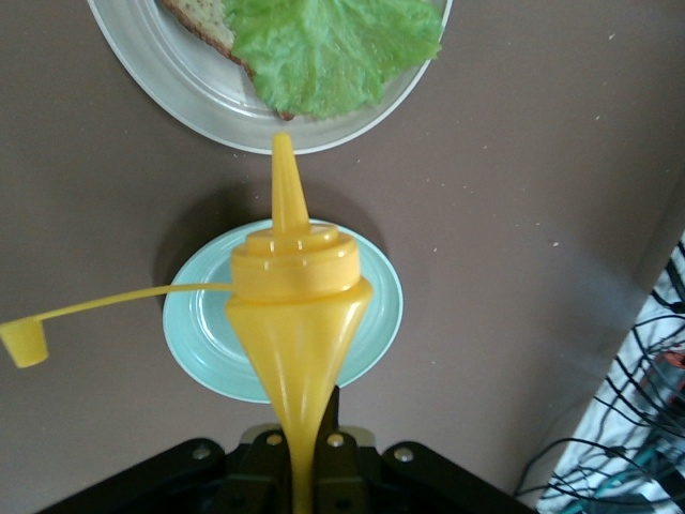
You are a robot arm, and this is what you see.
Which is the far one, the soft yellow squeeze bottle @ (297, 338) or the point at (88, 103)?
The point at (88, 103)
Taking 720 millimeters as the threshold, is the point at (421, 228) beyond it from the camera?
No
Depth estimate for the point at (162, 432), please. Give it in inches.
16.7 inches
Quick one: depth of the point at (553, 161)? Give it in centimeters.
34.5 centimeters
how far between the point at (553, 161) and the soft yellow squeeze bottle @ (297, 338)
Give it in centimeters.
31.5 centimeters
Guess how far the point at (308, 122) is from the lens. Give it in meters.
0.270 meters
